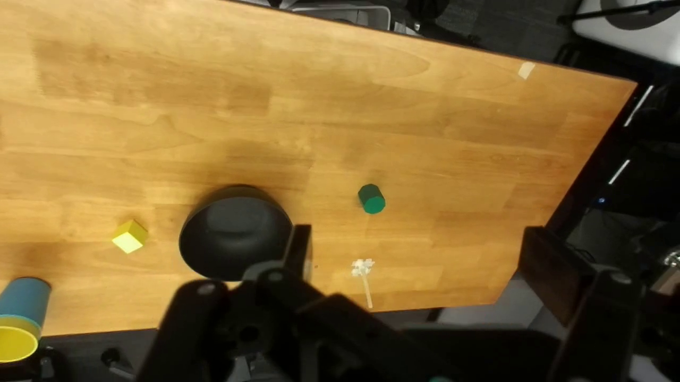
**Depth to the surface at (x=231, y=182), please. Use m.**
0.60 m

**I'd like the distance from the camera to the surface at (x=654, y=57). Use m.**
1.14 m

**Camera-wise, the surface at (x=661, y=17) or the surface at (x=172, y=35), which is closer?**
The surface at (x=172, y=35)

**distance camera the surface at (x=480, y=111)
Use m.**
0.64 m

